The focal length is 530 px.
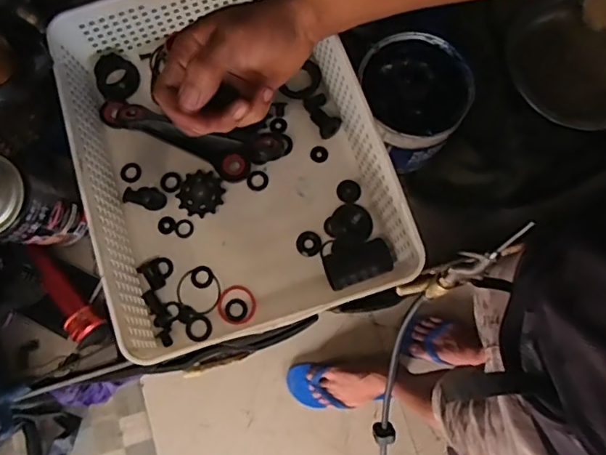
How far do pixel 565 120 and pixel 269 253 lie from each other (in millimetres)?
326

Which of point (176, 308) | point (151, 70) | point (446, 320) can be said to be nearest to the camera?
point (176, 308)

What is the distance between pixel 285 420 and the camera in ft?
4.362

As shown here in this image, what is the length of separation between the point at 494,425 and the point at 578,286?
0.308m

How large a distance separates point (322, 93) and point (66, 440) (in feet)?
3.742

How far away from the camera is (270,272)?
0.498 meters

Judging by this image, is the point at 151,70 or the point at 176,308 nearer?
the point at 176,308

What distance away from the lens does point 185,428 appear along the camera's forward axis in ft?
4.387

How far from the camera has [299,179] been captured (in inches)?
20.25

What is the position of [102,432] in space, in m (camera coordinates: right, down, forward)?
(-0.500, 0.508, 1.326)

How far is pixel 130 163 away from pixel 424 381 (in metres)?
0.781

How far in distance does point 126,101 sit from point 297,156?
0.191 metres

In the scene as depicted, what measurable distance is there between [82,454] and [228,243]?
42.15 inches

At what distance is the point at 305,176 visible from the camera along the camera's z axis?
516mm

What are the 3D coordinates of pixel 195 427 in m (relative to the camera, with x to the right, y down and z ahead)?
(-0.269, 0.495, 1.338)

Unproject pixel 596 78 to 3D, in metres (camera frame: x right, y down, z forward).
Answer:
(0.306, -0.156, 0.568)

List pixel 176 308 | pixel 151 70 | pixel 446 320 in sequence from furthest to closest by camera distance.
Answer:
pixel 446 320
pixel 151 70
pixel 176 308

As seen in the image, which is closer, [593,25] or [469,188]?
[469,188]

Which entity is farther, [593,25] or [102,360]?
[593,25]

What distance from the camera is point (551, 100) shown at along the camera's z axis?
0.552 metres

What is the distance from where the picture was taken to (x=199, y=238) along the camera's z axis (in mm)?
501

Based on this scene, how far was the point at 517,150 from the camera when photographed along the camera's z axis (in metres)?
0.528

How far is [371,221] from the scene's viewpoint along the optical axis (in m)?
0.501
